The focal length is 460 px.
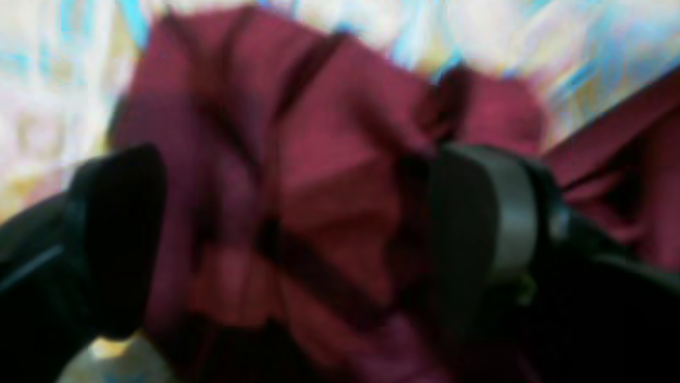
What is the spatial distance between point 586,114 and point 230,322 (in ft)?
0.543

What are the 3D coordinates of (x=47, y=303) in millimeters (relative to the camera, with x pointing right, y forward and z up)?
(-47, 70, -18)

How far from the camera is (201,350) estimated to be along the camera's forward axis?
133 millimetres

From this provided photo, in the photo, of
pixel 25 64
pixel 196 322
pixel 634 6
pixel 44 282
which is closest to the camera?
pixel 44 282

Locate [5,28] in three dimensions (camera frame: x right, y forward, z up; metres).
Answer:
(-0.083, 0.109, 0.041)

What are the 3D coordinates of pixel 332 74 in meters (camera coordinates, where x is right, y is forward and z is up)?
(-0.003, 0.144, 0.037)

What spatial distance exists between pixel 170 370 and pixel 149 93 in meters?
0.080

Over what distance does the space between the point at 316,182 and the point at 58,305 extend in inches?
3.31

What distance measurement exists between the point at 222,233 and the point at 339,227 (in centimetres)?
3.7

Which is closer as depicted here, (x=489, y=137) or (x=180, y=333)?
(x=180, y=333)

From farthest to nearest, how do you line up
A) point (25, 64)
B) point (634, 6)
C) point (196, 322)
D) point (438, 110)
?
1. point (634, 6)
2. point (438, 110)
3. point (196, 322)
4. point (25, 64)

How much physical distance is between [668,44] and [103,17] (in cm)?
23.2

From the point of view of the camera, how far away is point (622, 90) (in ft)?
0.670

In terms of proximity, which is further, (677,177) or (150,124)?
(677,177)

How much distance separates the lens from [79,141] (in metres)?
0.116

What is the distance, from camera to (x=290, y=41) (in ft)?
0.461

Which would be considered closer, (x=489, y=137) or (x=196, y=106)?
(x=196, y=106)

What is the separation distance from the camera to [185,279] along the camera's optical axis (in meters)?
0.132

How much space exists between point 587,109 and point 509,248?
0.150 meters

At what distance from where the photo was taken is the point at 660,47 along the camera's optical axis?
0.699 feet

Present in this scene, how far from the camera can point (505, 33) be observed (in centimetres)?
17.7

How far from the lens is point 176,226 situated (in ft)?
0.431

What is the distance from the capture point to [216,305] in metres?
0.135
